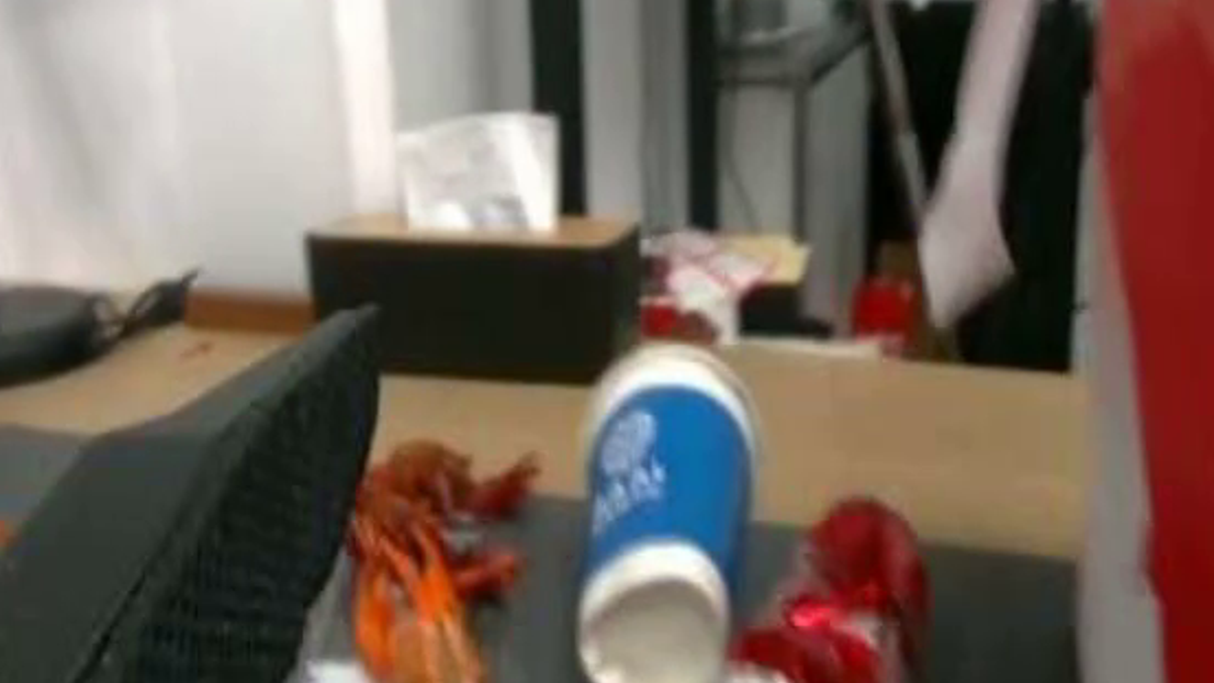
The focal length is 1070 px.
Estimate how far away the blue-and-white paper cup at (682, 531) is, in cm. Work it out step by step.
Actual size ≈ 6.6 cm
Edges: (588, 527), (742, 535)
Size in the image = √((742 − 588)² + (535 − 527)²) = 154 px
Distance from the camera = focal length × actual size / size in the image = 1070 × 6.6 / 154 = 45.9 cm
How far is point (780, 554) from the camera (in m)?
0.549
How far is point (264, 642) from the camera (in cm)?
10.1
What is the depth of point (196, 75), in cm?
86.6
